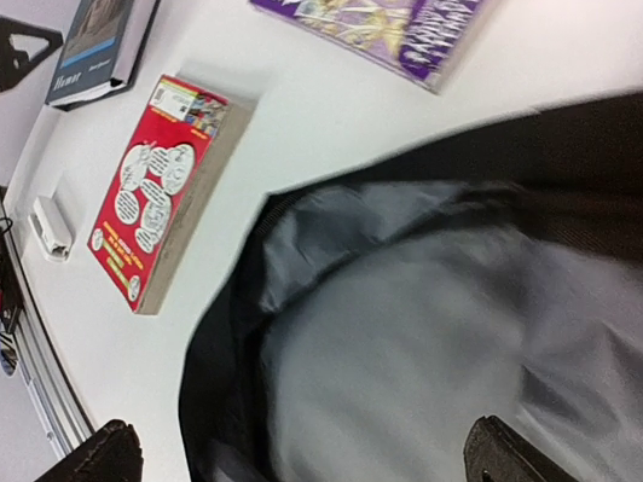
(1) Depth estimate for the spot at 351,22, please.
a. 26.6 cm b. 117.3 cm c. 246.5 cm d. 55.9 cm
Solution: a.
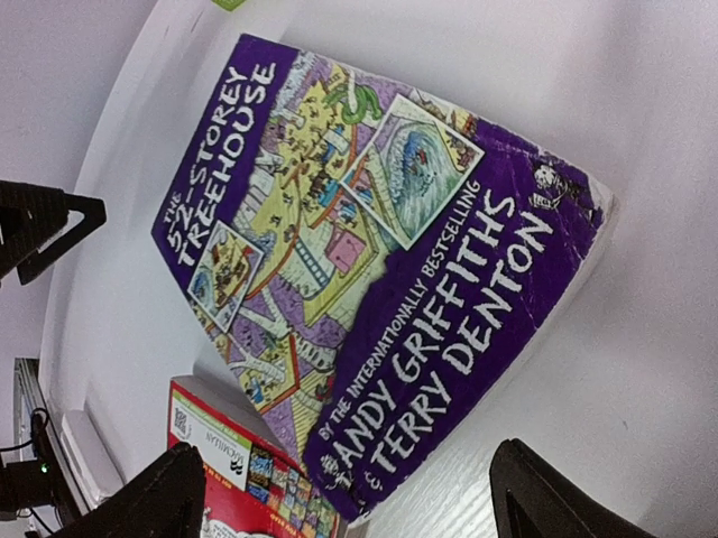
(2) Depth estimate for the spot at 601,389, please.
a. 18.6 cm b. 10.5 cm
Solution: b.
